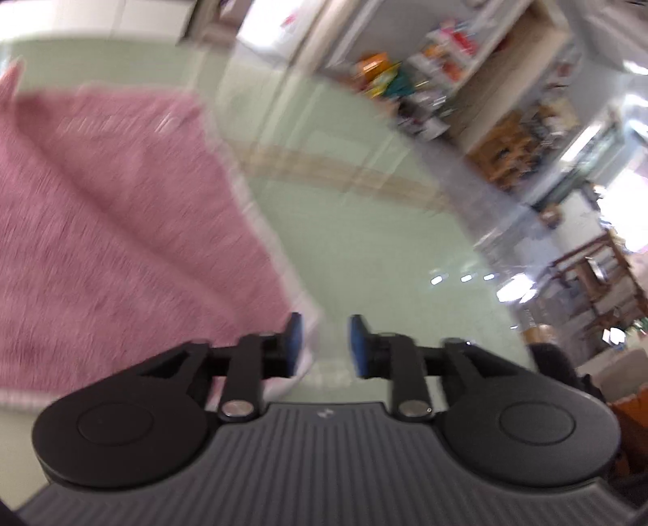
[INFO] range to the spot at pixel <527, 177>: 279.3 centimeters
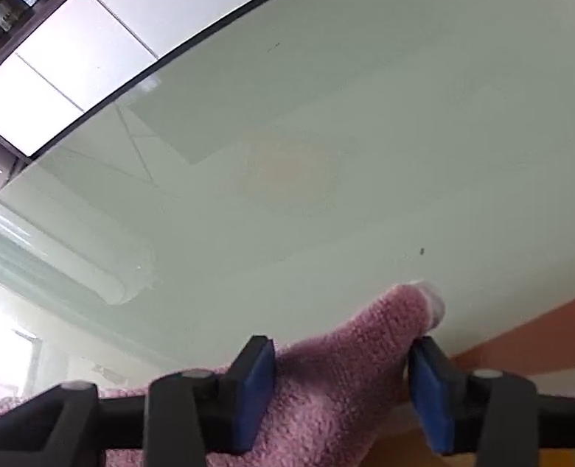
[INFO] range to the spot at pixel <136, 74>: 172.0 centimeters
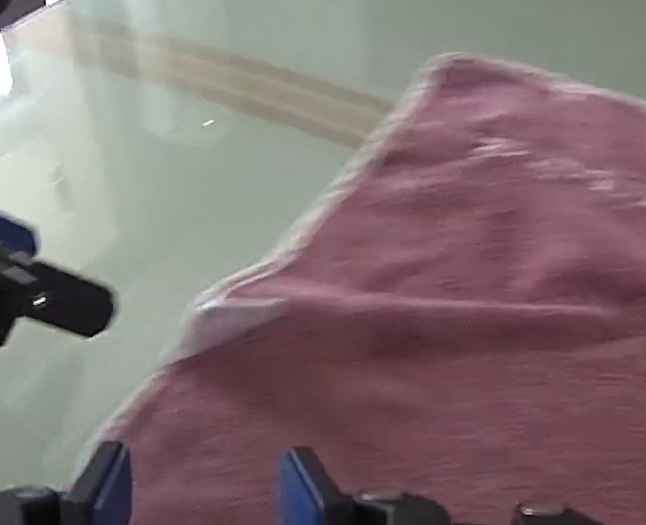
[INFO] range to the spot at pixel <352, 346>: 27.7 centimeters
